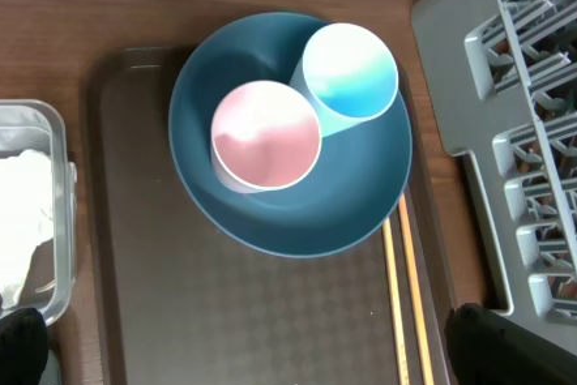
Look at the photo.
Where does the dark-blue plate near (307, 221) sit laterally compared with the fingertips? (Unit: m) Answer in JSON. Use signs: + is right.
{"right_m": 0.051}
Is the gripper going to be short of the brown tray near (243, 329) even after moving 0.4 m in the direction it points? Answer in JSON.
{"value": false}
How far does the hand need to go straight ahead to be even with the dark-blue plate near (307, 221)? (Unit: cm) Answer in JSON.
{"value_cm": 24.1}
